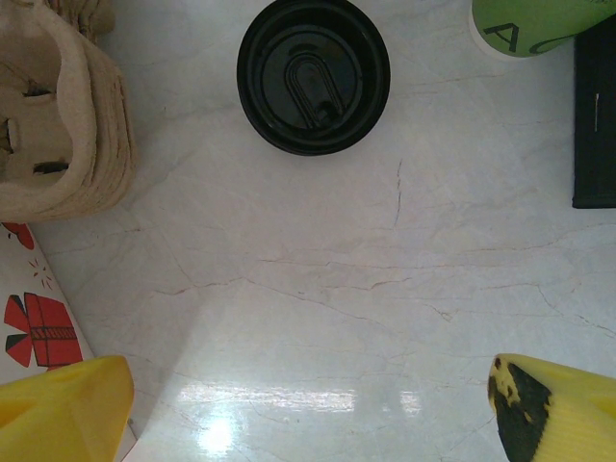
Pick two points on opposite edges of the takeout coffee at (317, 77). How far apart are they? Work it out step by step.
Real size ~ 9.0 cm
Endpoints: (237, 77), (389, 77)
Size in the image = 389 - 237 = 152 px
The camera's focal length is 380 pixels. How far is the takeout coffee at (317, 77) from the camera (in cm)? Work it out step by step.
Distance = focal length * real size / size in the image = 380 * 9.0 / 152 = 22.5 cm
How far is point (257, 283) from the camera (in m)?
0.268
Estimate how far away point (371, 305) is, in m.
0.265
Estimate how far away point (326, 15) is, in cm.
21.7
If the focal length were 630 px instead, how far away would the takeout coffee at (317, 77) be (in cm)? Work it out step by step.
Distance = focal length * real size / size in the image = 630 * 9.0 / 152 = 37.3 cm
